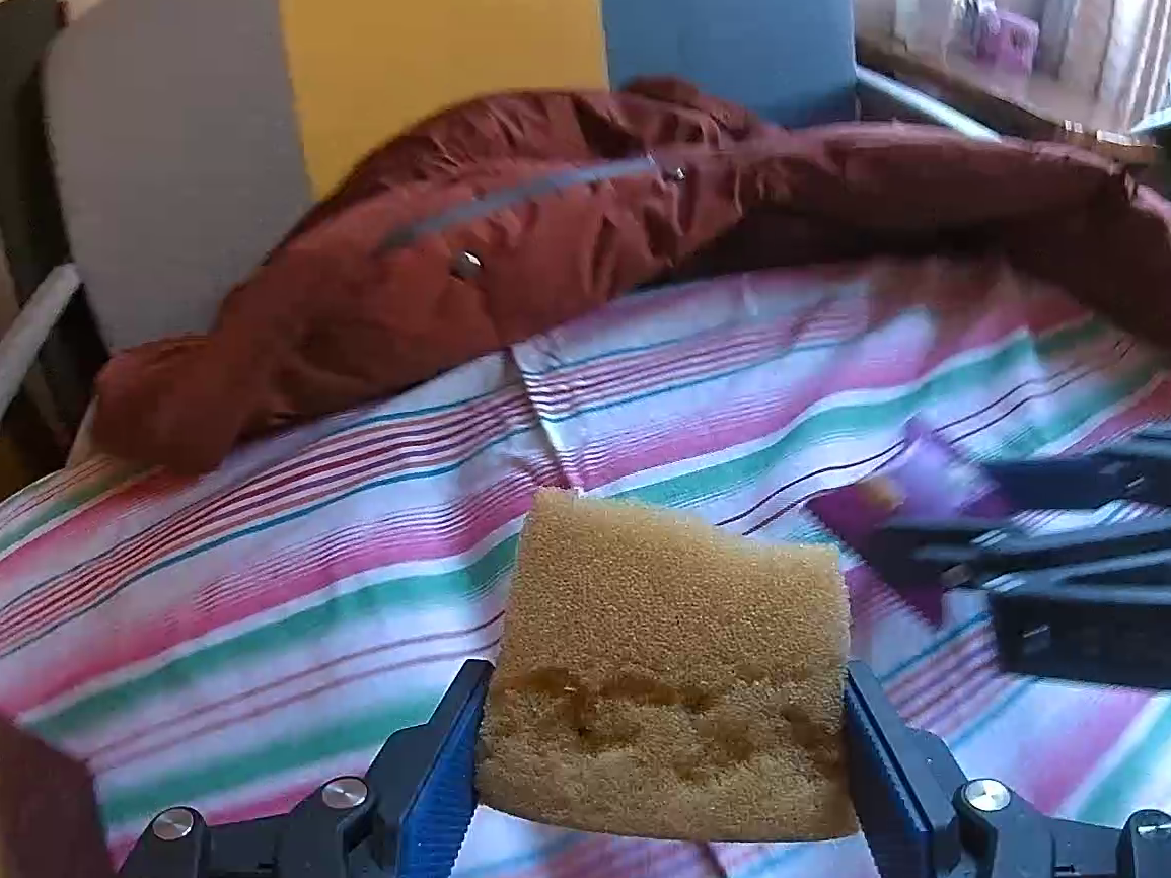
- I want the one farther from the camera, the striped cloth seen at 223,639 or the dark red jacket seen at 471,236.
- the dark red jacket
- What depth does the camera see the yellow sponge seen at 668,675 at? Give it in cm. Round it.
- 10 centimetres
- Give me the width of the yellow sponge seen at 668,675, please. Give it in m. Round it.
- 0.06 metres
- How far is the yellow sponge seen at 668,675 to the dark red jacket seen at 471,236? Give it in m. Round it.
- 0.21 metres
